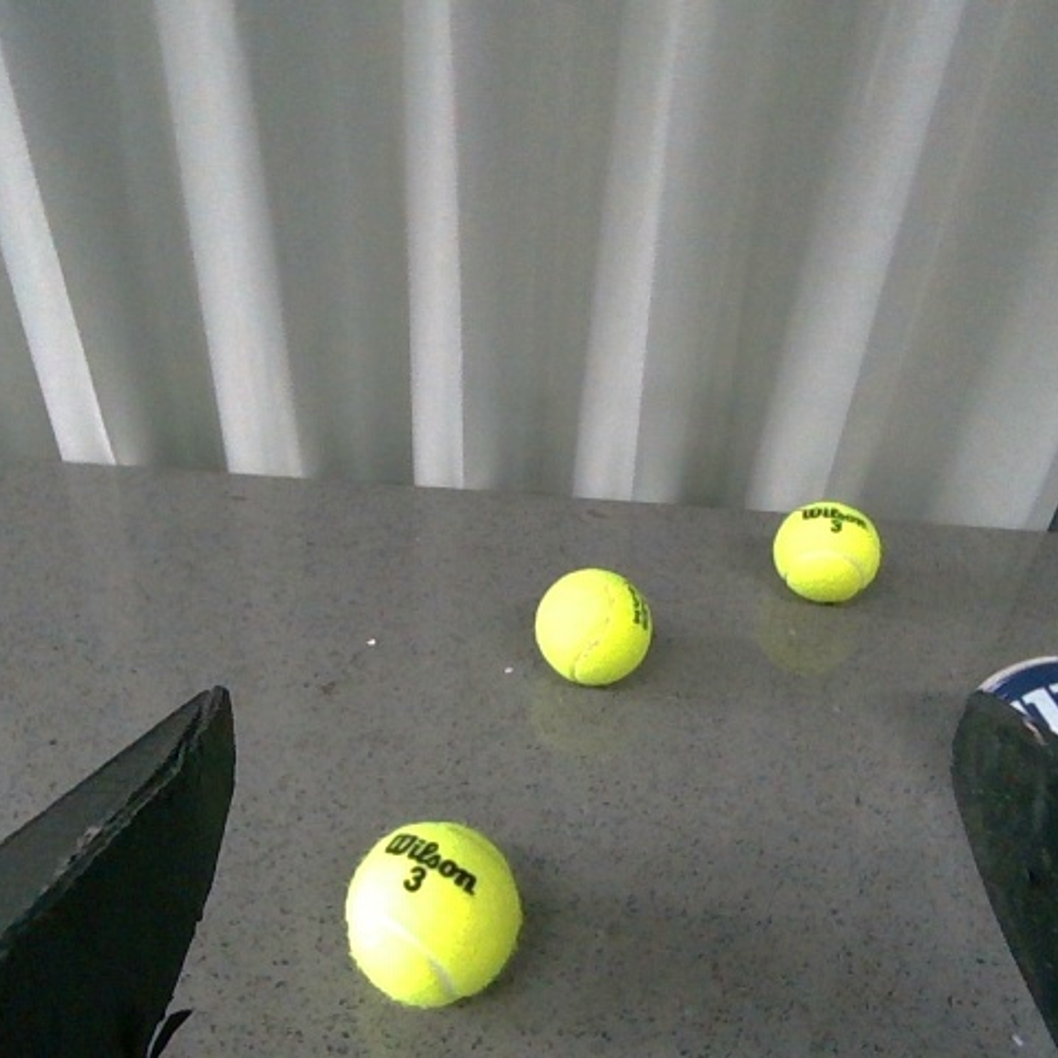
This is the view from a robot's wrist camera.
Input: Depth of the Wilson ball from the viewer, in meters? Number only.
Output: 0.318
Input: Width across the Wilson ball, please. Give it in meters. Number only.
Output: 0.069
